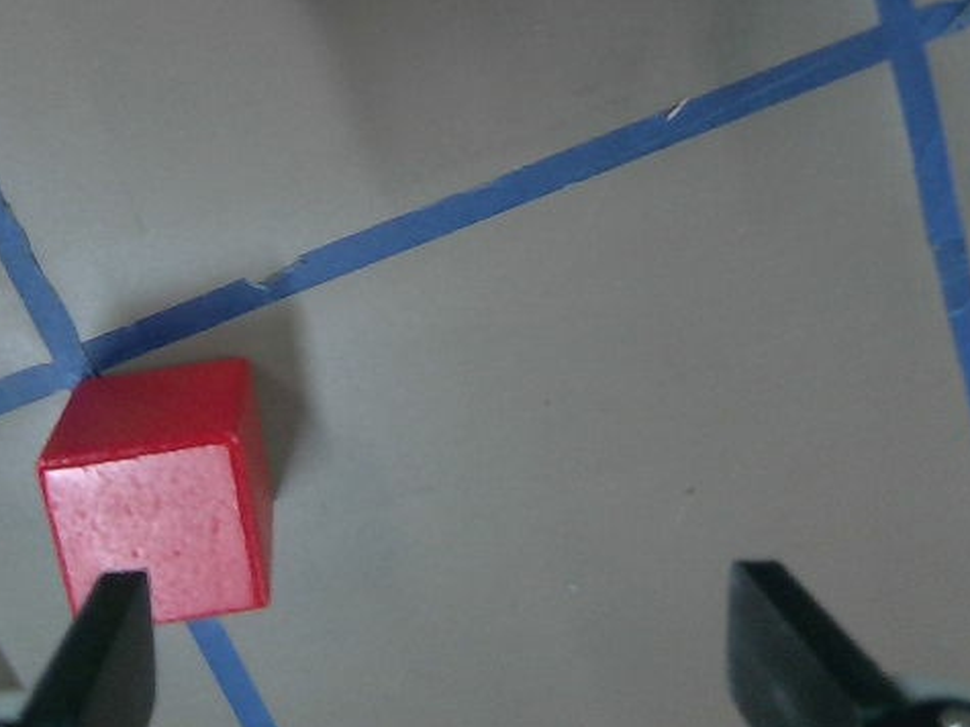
The side-to-side move that centers the gripper on the red block at (x=152, y=470) is 2.4 in left.
From the lens, the red block at (x=152, y=470) is about 8.8 in away.
